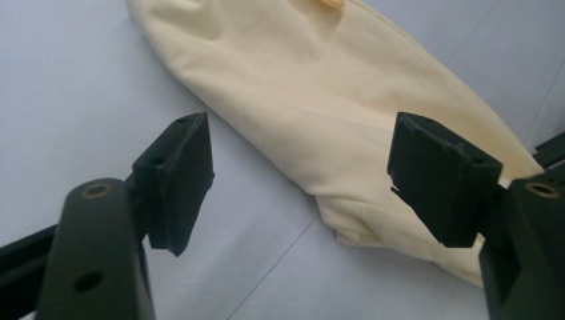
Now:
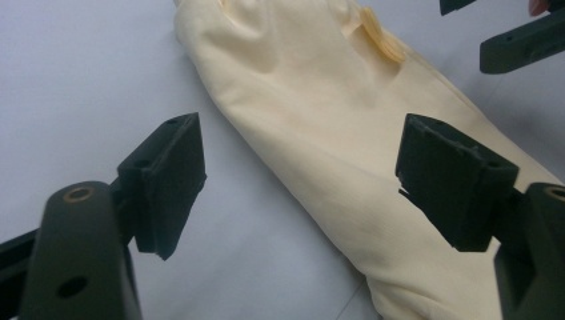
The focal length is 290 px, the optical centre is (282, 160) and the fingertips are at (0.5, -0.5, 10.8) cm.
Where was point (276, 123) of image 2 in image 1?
[227, 82]
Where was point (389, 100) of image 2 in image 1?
[334, 49]
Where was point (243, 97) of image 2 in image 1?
[193, 61]
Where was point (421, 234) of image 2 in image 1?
[353, 153]
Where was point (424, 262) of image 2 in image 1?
[356, 175]
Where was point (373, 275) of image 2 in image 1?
[318, 193]
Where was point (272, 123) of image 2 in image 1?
[223, 82]
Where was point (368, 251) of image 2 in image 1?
[311, 173]
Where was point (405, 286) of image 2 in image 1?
[341, 195]
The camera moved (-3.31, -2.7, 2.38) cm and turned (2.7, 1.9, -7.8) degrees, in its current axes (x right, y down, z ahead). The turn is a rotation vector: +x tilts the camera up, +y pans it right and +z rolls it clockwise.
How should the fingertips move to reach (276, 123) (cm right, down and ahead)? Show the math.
In image 1: (227, 82)
Lens distortion: small
Without the rotation = (227, 82) rotated by (-2.7, -1.9, 7.8) degrees = (228, 89)
Disparity in x = 228 − 276 = -48 px
Pixels from centre = 228 − 282 = -54 px
Depth = (focal length × move right − pixels from centre × move ahead) ÷ disparity = (290 × (-3.31) − (-54) × 2.38) ÷ (-48) = (-959.9 − (-128.52)) ÷ (-48) = -831.38 ÷ (-48) = 17.3 cm
Right of the camera = (x − centre x) × depth ÷ focal length = (276 − 282) × 17.3 ÷ 290 = -0.4 cm
Down from the camera = (y − centre y) × depth ÷ focal length = (123 − 160) × 17.3 ÷ 290 = -2.2 cm
Offset = (right, down, depth) − fingertips = (-0.4, -2.2, 17.3) − (0.5, -0.5, 10.8) = (-0.9, -1.7, 6.5) cm
Would closing now pinch that exact spot? no
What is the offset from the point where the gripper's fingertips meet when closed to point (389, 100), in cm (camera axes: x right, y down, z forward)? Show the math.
In image 1: (334, 49)
Lens distortion: small
Without the rotation = (334, 49) rotated by (-2.7, -1.9, 7.8) degrees = (337, 72)
Disparity in x = 337 − 389 = -52 px
Pixels from centre = 337 − 282 = 55 px
Depth = (focal length × move right − pixels from centre × move ahead) ÷ disparity = (290 × (-3.31) − 55 × 2.38) ÷ (-52) = (-959.9 − 130.9) ÷ (-52) = -1090.8 ÷ (-52) = 21.0 cm
Right of the camera = (x − centre x) × depth ÷ focal length = (389 − 282) × 21.0 ÷ 290 = 7.7 cm
Down from the camera = (y − centre y) × depth ÷ focal length = (100 − 160) × 21.0 ÷ 290 = -4.3 cm
Offset = (right, down, depth) − fingertips = (7.7, -4.3, 21.0) − (0.5, -0.5, 10.8) = (7.2, -3.8, 10.2) cm
Would closing now pinch that exact spot? no
